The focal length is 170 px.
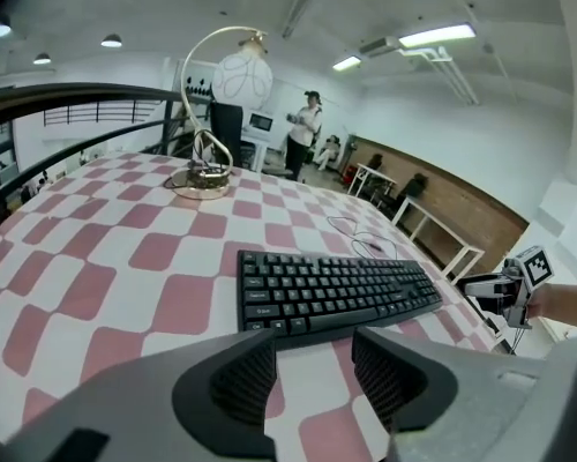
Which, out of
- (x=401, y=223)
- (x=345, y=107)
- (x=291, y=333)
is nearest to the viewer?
(x=291, y=333)

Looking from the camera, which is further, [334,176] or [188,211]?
[334,176]

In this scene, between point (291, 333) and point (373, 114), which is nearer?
point (291, 333)

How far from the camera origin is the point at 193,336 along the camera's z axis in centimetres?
17.3

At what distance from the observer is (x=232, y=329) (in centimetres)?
19.3

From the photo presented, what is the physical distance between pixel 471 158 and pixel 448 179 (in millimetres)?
555

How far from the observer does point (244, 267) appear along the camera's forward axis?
0.236 meters

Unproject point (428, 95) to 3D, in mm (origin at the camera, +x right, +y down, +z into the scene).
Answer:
(2902, -3094, 2574)

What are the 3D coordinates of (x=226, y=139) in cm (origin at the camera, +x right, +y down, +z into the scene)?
(-39.7, -57.0, 103.9)

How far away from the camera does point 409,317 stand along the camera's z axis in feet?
0.839

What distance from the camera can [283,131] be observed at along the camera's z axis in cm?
552.6

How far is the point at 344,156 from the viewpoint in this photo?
17.961 feet

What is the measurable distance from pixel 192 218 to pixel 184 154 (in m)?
2.252

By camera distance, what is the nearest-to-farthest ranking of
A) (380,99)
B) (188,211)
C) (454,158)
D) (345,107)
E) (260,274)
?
(260,274) < (188,211) < (454,158) < (380,99) < (345,107)

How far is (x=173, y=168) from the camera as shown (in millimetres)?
545

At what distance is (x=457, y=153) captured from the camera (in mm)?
2112

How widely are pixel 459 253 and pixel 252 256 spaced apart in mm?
2305

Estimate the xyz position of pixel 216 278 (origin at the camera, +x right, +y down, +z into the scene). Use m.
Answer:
(-0.107, 0.069, 0.250)

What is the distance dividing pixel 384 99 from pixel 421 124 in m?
1.763

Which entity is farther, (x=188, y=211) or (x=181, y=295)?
(x=188, y=211)

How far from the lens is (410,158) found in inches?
123.26

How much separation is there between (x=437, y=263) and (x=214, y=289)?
3467 millimetres

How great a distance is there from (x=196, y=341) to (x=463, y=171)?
146.48 inches
